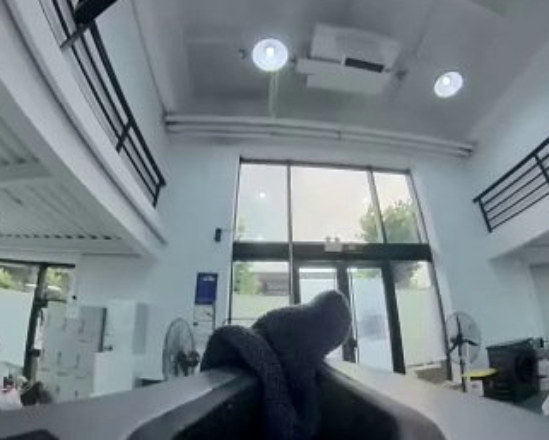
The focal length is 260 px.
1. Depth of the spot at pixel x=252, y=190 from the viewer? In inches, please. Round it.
177 inches
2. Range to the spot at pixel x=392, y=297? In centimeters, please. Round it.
376 centimeters
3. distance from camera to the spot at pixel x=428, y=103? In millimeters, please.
4765 millimeters
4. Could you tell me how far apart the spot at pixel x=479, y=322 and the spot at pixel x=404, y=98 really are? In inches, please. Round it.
178 inches
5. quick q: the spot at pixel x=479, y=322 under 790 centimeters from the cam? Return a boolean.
true
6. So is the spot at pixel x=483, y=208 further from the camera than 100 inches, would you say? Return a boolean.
true
